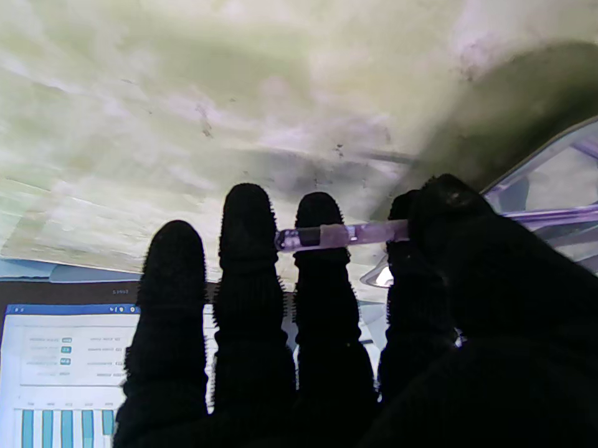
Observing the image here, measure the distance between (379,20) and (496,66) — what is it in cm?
3.6

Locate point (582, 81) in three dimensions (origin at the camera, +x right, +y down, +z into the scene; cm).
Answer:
(8.0, -4.0, 8.9)

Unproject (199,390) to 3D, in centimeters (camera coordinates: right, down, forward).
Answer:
(-2.6, 4.4, 9.2)

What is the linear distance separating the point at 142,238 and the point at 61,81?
0.18 metres

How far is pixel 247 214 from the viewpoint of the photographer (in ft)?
0.34

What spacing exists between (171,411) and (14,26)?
0.11m

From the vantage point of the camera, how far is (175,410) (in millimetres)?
85

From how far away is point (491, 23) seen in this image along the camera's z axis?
79 mm

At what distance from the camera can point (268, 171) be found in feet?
0.52

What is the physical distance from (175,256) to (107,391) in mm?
454

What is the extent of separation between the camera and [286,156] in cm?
14.6

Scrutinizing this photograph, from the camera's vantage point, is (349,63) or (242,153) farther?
(242,153)

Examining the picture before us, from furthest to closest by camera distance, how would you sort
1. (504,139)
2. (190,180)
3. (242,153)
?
(190,180)
(242,153)
(504,139)

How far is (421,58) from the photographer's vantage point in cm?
9.1

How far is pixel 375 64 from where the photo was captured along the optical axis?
0.313 feet

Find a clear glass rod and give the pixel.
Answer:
[343,235]

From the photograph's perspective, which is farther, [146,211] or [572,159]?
[146,211]

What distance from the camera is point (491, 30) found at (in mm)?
80
